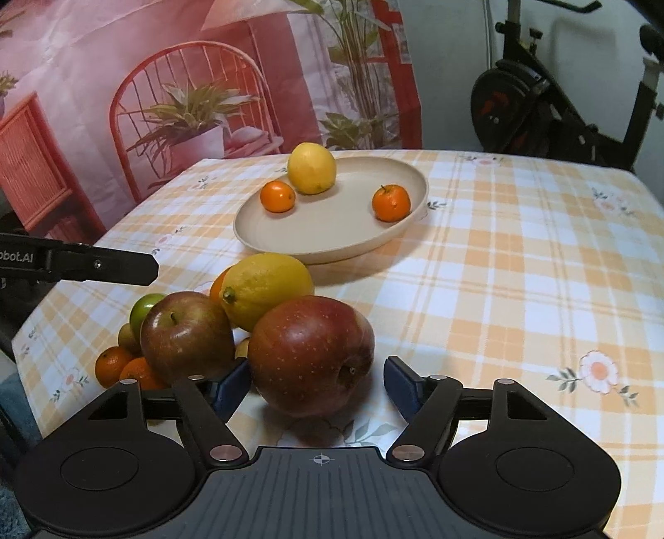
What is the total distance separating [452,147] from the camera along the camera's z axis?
1312 millimetres

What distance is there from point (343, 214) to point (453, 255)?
0.394ft

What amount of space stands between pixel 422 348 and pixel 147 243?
1.275ft

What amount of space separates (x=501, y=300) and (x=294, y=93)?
769 mm

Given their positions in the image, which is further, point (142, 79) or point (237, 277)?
point (142, 79)

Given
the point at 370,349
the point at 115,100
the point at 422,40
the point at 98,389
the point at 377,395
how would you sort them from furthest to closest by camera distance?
the point at 422,40 > the point at 115,100 > the point at 98,389 > the point at 377,395 > the point at 370,349

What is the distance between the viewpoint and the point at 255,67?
0.62 metres

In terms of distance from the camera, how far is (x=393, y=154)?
16.35 inches

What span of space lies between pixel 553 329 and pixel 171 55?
2.724 ft

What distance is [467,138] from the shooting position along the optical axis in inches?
50.90

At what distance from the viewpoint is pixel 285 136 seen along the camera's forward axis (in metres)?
0.77

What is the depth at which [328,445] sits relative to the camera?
149mm

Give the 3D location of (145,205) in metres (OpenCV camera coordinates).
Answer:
(-0.340, -0.166, 0.528)

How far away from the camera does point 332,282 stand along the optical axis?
239 millimetres

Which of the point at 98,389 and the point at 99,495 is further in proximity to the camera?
the point at 98,389

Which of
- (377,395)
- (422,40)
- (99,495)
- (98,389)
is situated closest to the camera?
(99,495)

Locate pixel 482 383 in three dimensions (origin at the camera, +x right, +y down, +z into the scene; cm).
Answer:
(9.0, 5.1, 14.7)

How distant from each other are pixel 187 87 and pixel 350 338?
29.37 inches

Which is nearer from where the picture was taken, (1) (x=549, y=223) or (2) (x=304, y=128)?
(1) (x=549, y=223)

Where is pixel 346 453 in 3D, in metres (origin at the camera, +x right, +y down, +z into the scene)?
(0.006, 0.033, 0.056)

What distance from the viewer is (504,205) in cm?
25.8

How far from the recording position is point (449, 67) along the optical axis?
104.4 centimetres

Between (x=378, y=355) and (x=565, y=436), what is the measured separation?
0.13m
